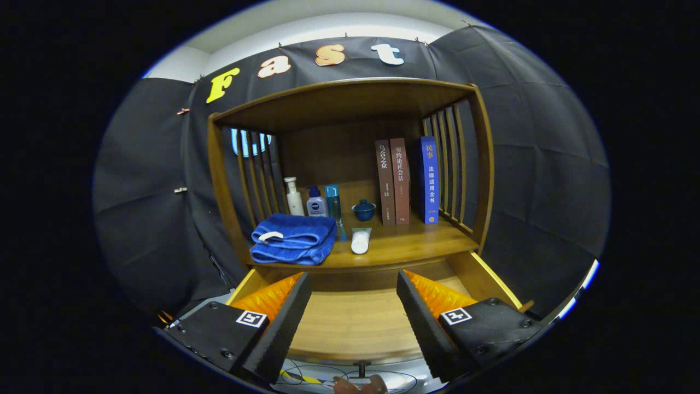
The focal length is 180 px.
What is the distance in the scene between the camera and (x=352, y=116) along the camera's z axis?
0.490 m

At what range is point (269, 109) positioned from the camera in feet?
0.977

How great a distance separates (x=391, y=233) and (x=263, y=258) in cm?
31.7

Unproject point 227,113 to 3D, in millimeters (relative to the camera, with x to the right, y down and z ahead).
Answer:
(-260, -215, 248)

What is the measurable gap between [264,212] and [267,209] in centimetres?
2.0

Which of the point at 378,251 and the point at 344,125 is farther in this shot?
the point at 344,125

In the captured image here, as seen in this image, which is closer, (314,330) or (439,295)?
(439,295)

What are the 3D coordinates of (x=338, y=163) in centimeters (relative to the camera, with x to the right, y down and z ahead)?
(-5.4, -16.4, 61.8)

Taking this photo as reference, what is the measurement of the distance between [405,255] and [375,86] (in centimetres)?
37.9

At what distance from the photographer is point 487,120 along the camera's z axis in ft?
0.774

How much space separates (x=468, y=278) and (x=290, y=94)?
0.560 meters

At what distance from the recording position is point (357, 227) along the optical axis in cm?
51.8

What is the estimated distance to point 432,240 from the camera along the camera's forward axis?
1.240 feet

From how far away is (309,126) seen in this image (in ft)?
1.761

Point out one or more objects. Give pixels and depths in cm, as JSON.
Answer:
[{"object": "white tube", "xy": [360, 240], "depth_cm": 36.9}, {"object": "wooden drawer", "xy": [481, 277], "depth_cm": 25.8}, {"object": "white bottle", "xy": [294, 197], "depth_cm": 51.8}, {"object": "folded blue towel", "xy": [295, 239], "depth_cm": 35.9}, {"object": "blue lidded cup", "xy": [363, 210], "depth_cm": 53.4}, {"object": "small blue-capped bottle", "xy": [316, 202], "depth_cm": 54.5}]

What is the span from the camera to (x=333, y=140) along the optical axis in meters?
0.595

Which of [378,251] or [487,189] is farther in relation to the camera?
[378,251]

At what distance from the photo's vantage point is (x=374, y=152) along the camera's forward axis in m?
0.602
